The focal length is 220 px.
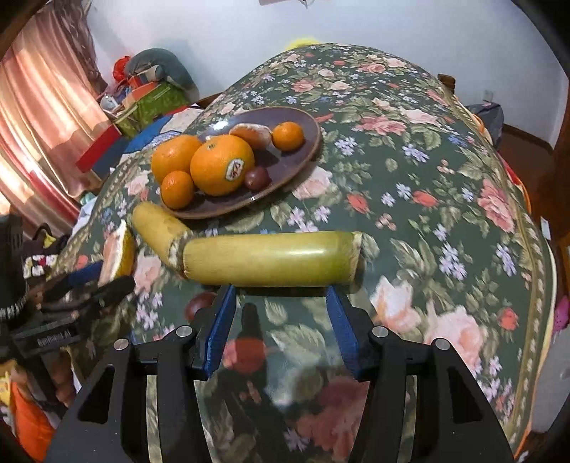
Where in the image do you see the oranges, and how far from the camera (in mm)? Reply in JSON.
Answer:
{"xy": [221, 164], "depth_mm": 174}

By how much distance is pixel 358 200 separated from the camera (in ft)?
0.535

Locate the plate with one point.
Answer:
[303,125]

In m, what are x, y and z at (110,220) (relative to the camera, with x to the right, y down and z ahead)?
(-0.237, -0.023, 0.244)

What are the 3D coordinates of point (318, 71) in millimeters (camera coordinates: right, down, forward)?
(84, -350, 366)

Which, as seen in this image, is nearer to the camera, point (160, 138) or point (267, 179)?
point (267, 179)

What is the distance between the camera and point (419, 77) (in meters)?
0.300

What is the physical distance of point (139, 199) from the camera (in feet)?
0.837

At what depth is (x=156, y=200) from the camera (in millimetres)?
244

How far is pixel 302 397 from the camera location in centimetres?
9.5

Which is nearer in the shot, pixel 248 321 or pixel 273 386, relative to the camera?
pixel 273 386

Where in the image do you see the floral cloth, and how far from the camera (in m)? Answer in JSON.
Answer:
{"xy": [428, 214], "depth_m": 0.144}

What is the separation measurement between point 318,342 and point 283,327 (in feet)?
0.076

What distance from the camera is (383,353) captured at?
0.200 feet

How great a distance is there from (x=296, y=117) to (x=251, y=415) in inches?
11.23

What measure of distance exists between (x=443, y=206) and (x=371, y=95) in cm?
22.5

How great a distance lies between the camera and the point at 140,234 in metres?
0.189

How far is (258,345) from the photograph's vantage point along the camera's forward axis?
0.120 metres

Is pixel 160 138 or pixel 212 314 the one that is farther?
pixel 160 138

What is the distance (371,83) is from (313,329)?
0.392 meters
